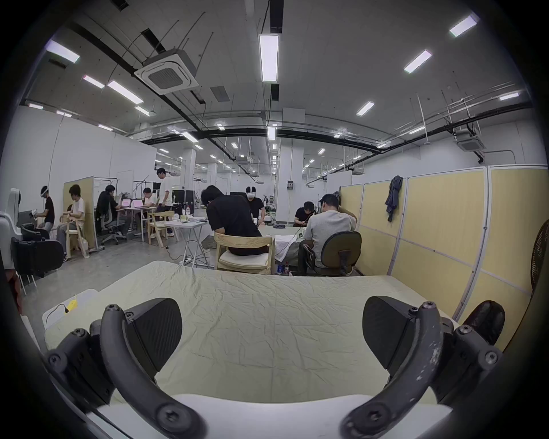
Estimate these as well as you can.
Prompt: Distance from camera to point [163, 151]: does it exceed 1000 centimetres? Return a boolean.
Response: False

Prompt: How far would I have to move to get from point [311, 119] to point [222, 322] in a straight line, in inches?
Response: ~322.1 inches.

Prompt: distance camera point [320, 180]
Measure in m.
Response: ~7.755 metres.

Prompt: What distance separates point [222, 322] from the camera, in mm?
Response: ~599 millimetres.

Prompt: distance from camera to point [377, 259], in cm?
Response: ~175.2 centimetres.

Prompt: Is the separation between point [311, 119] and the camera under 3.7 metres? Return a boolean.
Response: False

